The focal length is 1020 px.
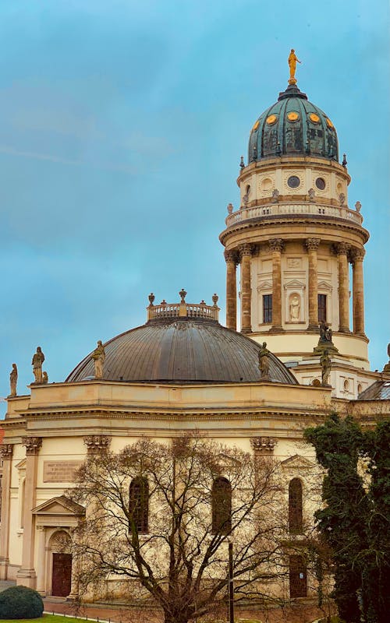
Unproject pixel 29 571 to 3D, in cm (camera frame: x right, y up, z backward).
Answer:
(-871, -1372, -5338)

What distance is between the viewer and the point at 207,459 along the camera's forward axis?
4312 cm

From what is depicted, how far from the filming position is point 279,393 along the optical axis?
54.3m

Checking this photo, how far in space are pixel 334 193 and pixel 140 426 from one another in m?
31.8

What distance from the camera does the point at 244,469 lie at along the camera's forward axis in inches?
1865

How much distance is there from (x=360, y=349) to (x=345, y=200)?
38.8 feet

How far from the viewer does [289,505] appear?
53.2 m

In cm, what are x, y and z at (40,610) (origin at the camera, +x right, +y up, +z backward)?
(-713, -1387, -4697)

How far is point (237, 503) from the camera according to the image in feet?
165

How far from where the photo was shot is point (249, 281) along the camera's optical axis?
77.2m

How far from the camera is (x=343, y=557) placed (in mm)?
42875

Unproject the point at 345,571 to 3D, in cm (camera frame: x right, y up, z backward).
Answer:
(632, -1098, -4272)

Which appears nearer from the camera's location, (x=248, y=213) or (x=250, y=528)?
(x=250, y=528)

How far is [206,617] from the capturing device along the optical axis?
4166 cm

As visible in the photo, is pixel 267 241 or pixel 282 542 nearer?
pixel 282 542

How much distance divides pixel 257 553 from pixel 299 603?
12340 mm

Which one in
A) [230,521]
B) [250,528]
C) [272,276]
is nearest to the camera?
[230,521]

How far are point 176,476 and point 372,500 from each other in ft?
27.3

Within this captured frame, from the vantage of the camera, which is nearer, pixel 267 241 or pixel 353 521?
pixel 353 521

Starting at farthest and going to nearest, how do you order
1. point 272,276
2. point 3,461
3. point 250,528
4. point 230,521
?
point 272,276 > point 3,461 > point 250,528 > point 230,521

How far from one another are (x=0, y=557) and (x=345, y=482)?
25791 mm

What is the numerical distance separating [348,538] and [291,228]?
36.2 metres

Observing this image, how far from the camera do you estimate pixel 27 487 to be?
180 ft
